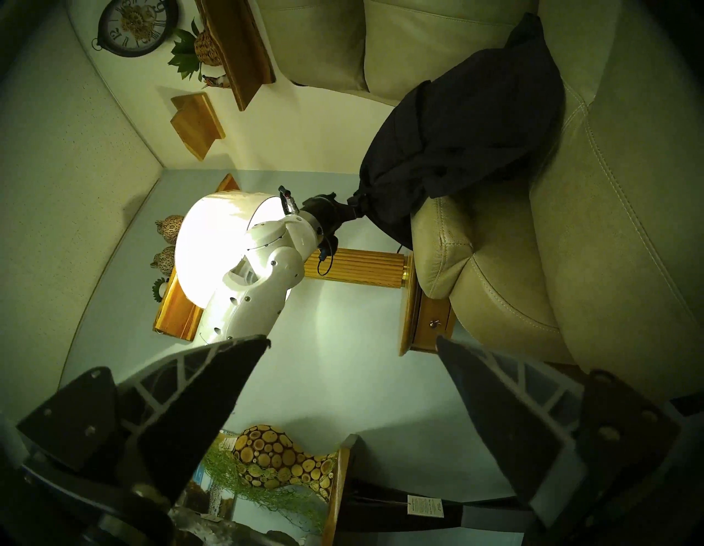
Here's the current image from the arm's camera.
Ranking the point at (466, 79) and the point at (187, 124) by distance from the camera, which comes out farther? The point at (187, 124) is more distant.
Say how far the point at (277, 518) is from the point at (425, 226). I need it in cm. Approximately 114.7 centimeters.
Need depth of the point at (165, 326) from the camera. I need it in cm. It's about 112.4 centimeters away.
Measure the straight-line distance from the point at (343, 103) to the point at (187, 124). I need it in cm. Roughly 82.4 centimeters in a straight line.
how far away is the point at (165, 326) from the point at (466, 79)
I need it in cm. approx 136.7 centimeters
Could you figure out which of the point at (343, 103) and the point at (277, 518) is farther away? The point at (343, 103) is deeper.
